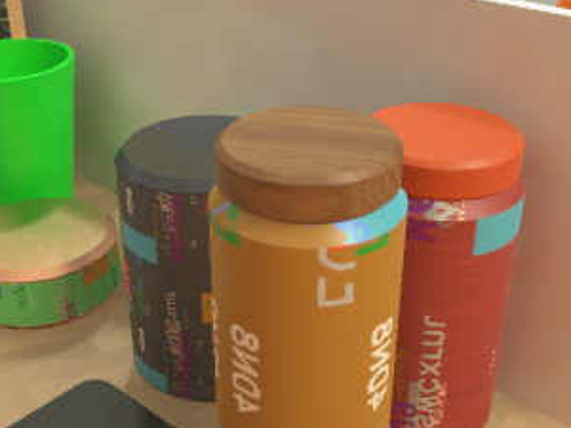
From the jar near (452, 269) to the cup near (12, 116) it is 0.266 metres.
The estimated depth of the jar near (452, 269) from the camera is 0.303 metres.
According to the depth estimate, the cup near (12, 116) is 0.453 metres from the camera.
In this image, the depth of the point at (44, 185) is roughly 0.486 metres.
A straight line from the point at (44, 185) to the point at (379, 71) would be 0.221 metres long.
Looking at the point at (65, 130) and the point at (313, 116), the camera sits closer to the point at (313, 116).
